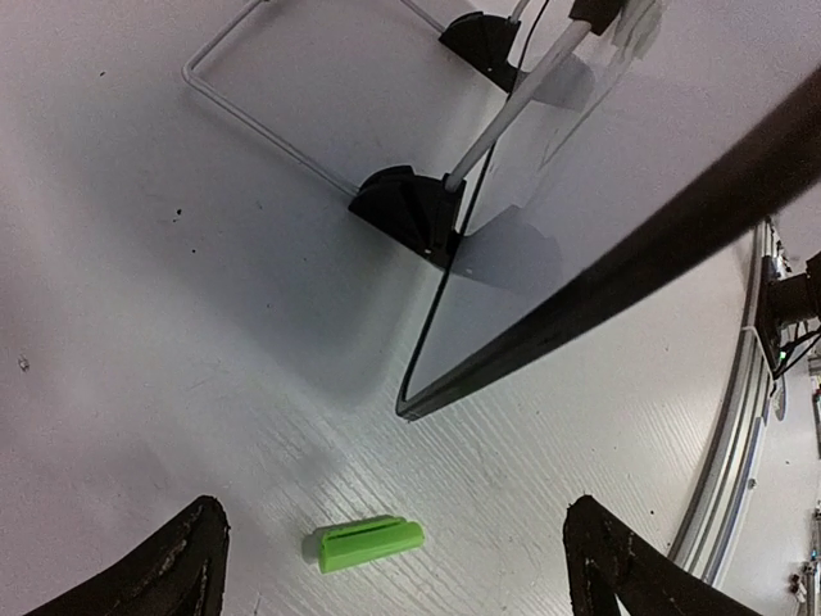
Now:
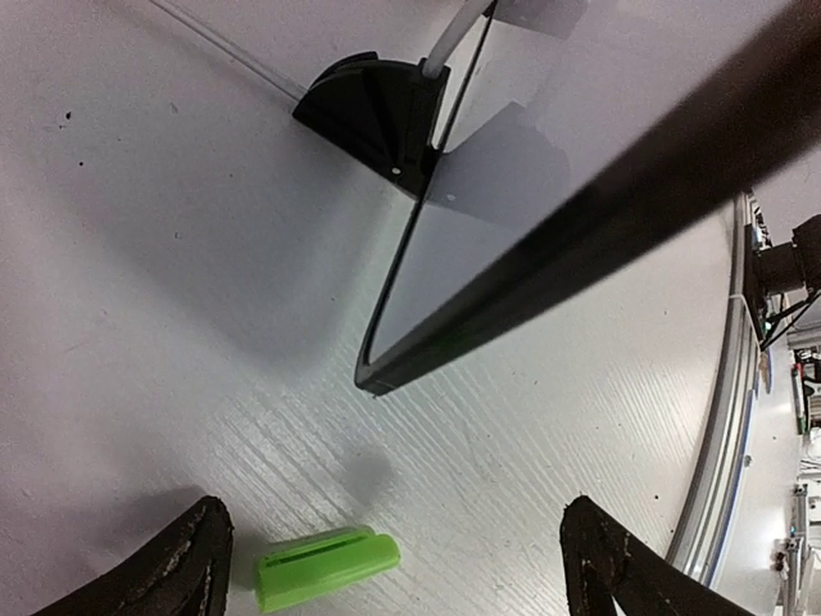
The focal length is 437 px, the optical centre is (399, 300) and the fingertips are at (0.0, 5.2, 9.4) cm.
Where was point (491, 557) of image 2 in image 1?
[496, 548]
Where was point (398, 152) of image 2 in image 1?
[429, 238]
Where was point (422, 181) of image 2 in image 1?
[448, 259]
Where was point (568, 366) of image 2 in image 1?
[568, 398]
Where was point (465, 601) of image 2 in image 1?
[474, 581]
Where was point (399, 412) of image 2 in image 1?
[427, 433]
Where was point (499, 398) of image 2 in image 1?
[506, 424]
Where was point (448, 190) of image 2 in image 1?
[467, 266]
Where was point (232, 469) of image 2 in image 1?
[307, 471]
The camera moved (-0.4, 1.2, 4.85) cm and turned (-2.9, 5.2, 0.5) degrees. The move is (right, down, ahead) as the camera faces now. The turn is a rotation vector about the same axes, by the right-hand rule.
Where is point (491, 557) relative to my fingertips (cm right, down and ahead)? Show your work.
In image 1: (496, 548)
Lens distortion: too large to triangulate
Depth by eye ≈ 13.9 cm
Right of the camera ≈ 3.4 cm
Down from the camera ≈ 9.4 cm
Offset = (right, down, depth) - fingertips = (3.4, 9.4, 13.9) - (0.0, 5.2, 9.4) = (3.4, 4.2, 4.5) cm
Is that point where the fingertips would close? no
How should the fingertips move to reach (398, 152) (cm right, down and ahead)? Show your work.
In image 1: (429, 238)
Lens distortion: too large to triangulate
Depth by eye ≈ 13.7 cm
Right of the camera ≈ 0.0 cm
Down from the camera ≈ -4.8 cm
Offset = (right, down, depth) - fingertips = (0.0, -4.8, 13.7) - (0.0, 5.2, 9.4) = (0.0, -10.0, 4.3) cm
Is that point where the fingertips would close? no
